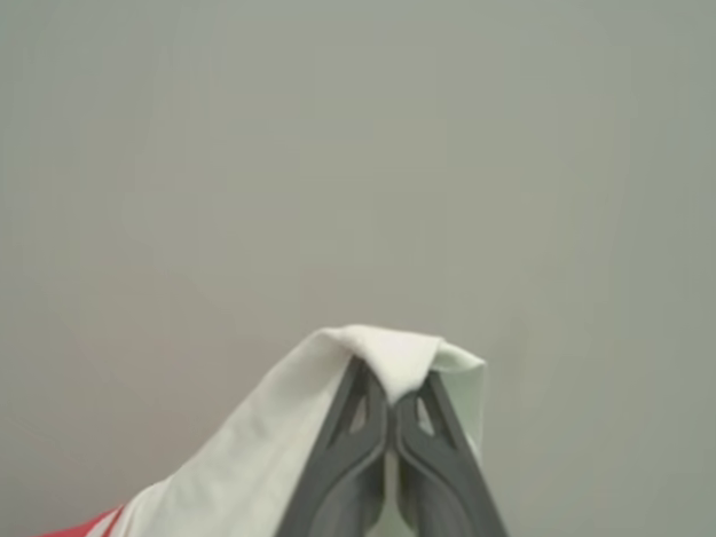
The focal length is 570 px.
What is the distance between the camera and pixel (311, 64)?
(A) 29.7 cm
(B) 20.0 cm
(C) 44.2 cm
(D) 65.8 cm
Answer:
(A) 29.7 cm
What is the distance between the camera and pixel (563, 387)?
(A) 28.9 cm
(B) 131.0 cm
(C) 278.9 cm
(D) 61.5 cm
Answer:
(A) 28.9 cm
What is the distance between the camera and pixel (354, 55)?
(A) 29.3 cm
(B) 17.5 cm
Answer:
(A) 29.3 cm
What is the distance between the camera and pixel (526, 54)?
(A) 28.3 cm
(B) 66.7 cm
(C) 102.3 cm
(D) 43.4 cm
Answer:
(A) 28.3 cm
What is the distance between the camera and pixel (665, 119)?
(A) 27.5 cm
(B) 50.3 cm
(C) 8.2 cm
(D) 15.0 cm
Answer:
(A) 27.5 cm
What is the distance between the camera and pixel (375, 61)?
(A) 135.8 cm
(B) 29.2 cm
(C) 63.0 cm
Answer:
(B) 29.2 cm
